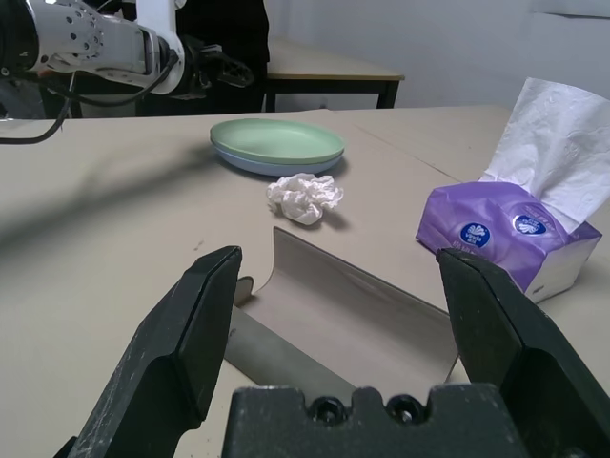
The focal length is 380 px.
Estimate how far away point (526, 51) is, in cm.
141.2
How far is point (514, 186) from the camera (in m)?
0.339
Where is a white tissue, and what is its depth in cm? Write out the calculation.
Pixel: (303, 196)
Opposite edges: (282, 211), (329, 176)
Apparent span = sqrt((329 - 282)^2 + (211 - 176)^2) = 59 px
True span: about 6.3 cm
Distance = focal length * true span / apparent span = 380 * 6.3 / 59 = 40.6 cm
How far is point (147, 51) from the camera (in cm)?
39.0
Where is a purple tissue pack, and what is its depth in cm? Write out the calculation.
Pixel: (492, 219)
Opposite edges: (430, 196), (580, 269)
Apparent span = sqrt((580 - 430)^2 + (269 - 196)^2) = 167 px
True span: about 14.7 cm
Distance = focal length * true span / apparent span = 380 * 14.7 / 167 = 33.4 cm
